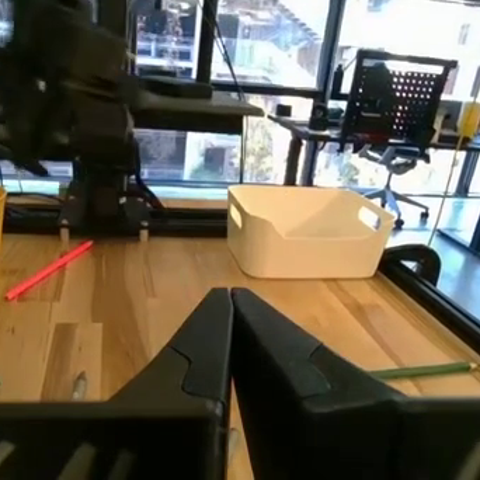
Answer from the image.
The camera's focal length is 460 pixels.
Would the red stick at pixel 47,271 remain out ahead of the end effector after it moves 0.8 m forward? Reply YES or NO.
NO

Tell me the distance from the viewpoint to the green pencil at pixel 452,368. Report lengths in metres.
0.411

In the wrist view, how should the gripper be shifted to sit in line with the green pencil at pixel 452,368? Report lengths in metres. Use signs: + is right and down.
(+0.227, +0.208)

Horizontal alignment with the white bin at pixel 281,250 requires moving which way, left or right?
right

In gripper-forward terms, how far away is the white bin at pixel 281,250 from the tips? Report lengths in metres.
0.397

In image terms, is the red stick at pixel 47,271 left of the end effector? Reply YES or NO.
YES

